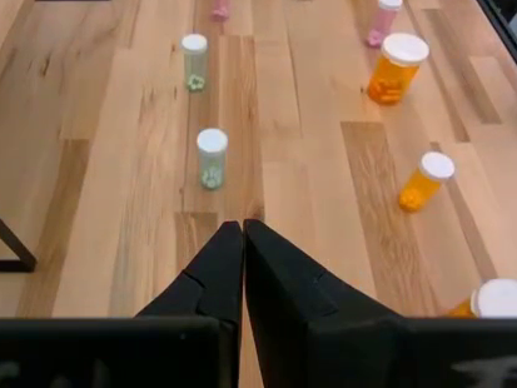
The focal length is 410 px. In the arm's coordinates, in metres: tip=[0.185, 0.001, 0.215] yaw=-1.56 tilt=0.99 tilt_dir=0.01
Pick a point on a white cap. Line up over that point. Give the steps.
White cap: at (503, 299)
Where the gripper would land: (216, 384)
Gap right in the picture: about 0.189 m
Gap up in the picture: about 0.039 m
Picture right, in the arm's axes = (cos(yaw), sin(yaw)) = (cos(-1.56), sin(-1.56)) = (0.011, -1.000)
Picture up, in the arm's axes = (-sin(yaw), cos(yaw)) = (1.000, 0.011)
Move = gap right * picture right + gap up * picture up = 0.189 * (0.011, -1.000) + 0.039 * (1.000, 0.011) = (0.041, -0.189) m
Target = tip + move = (0.185, 0.001) + (0.041, -0.189) = (0.226, -0.188) m
Length of the move = sqrt(0.041^2 + (-0.189)^2) = 0.193 m
Lined up before moving (within 0.02 m)? 0.193 >= 0.02, so no
